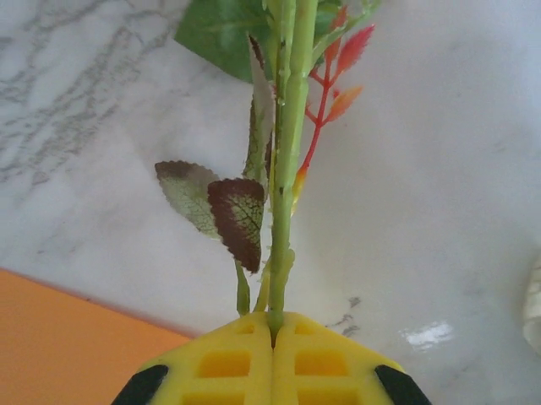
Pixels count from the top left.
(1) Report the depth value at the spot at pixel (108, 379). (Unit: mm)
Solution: roughly 118 mm
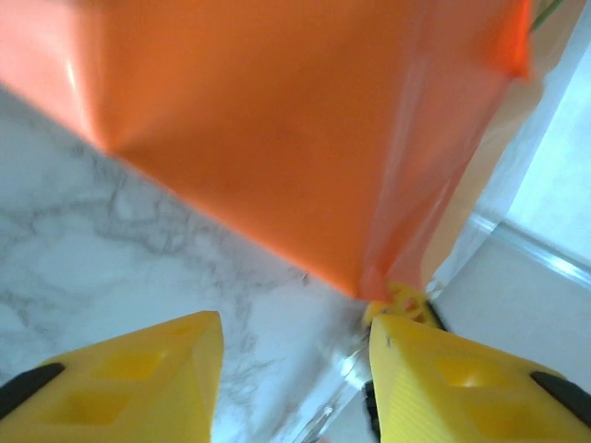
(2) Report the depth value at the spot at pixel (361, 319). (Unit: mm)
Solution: roughly 421 mm
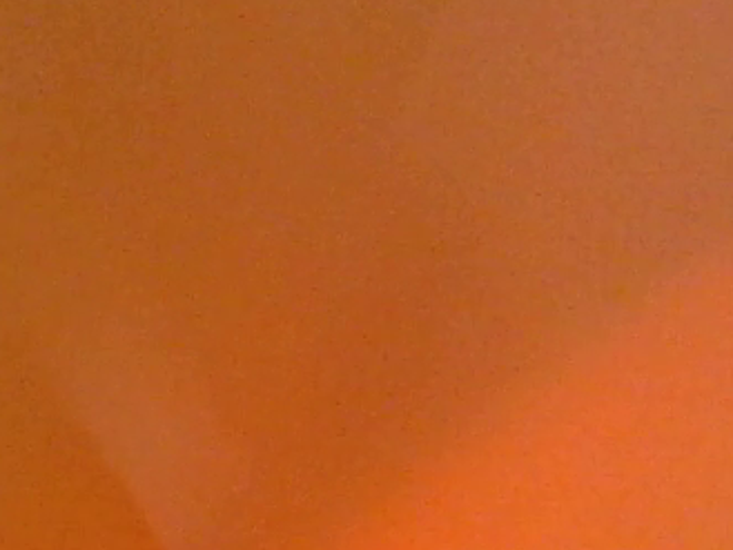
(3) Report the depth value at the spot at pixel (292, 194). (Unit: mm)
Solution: roughly 78 mm
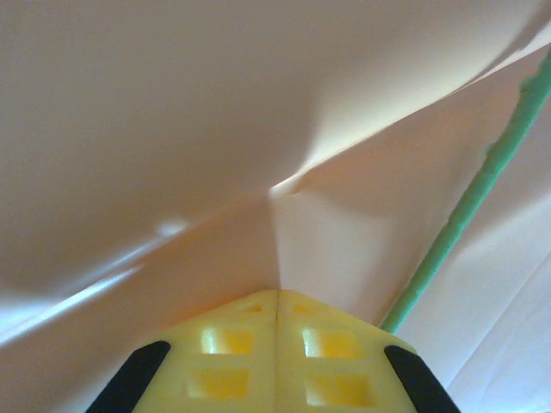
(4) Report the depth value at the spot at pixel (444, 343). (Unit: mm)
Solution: roughly 137 mm
